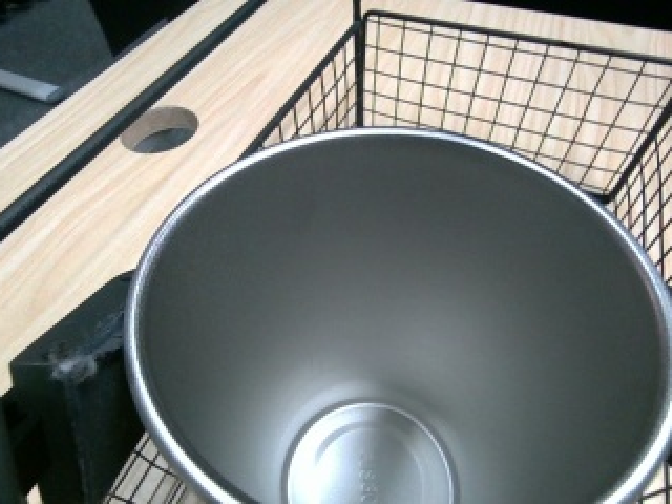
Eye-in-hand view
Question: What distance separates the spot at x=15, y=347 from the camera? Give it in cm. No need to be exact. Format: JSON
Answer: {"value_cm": 20}

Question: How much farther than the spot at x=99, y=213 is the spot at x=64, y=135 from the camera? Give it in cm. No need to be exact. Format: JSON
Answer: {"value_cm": 5}

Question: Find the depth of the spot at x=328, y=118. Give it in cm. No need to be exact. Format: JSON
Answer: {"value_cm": 29}

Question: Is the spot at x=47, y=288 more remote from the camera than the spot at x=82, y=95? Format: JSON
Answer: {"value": false}

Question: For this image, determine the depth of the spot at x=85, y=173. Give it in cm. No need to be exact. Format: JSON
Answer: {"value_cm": 27}

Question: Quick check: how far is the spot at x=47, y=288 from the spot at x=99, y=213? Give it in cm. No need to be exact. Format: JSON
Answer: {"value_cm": 5}

